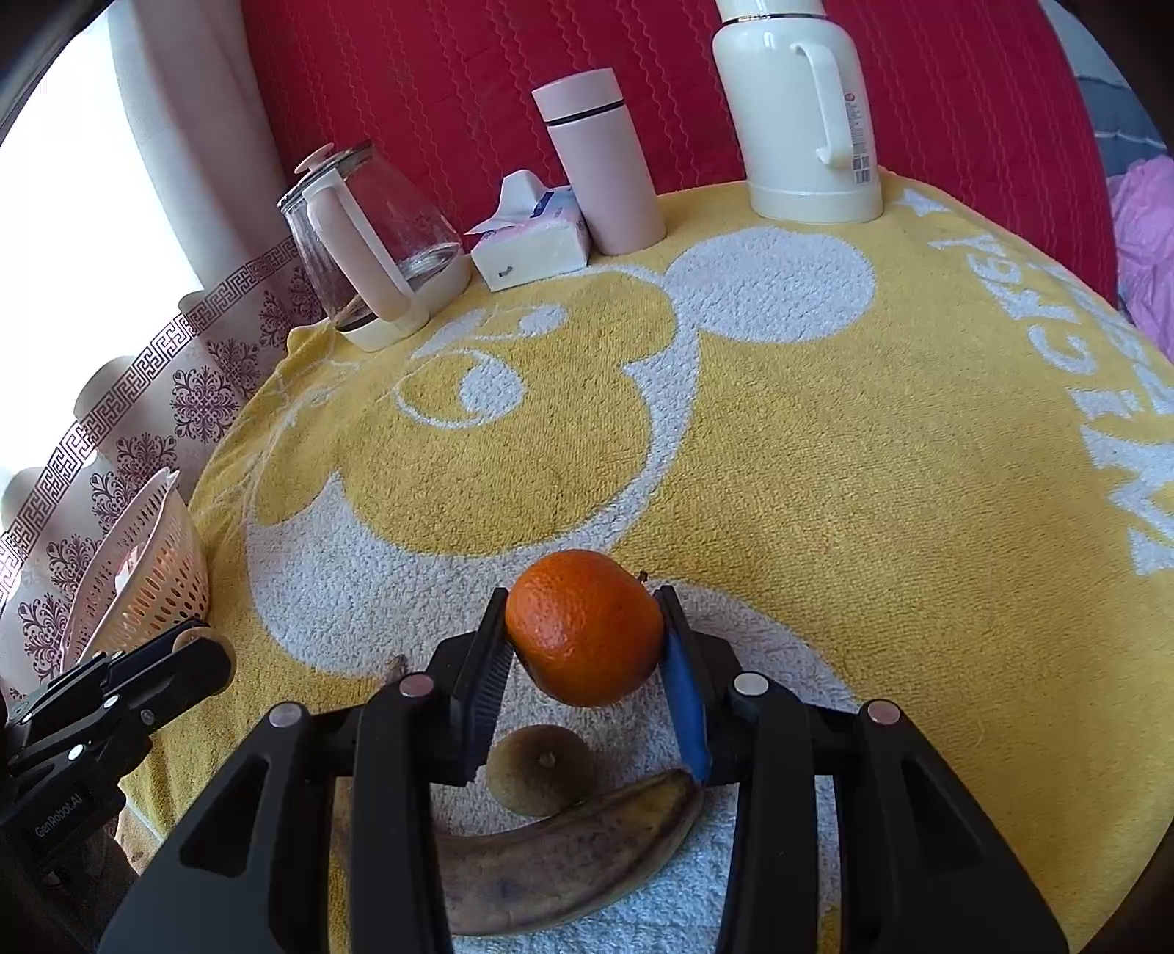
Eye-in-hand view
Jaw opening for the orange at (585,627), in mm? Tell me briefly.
The width of the orange at (585,627) is 33 mm.

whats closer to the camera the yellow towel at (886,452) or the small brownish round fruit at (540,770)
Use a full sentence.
Of the yellow towel at (886,452) and the small brownish round fruit at (540,770), the lower depth value goes to the small brownish round fruit.

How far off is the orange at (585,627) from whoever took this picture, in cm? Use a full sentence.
Relative to the camera, the orange at (585,627) sits at a depth of 9.2 cm.

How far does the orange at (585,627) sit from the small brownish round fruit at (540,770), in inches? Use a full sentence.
The distance from the small brownish round fruit at (540,770) to the orange at (585,627) is 1.5 in.

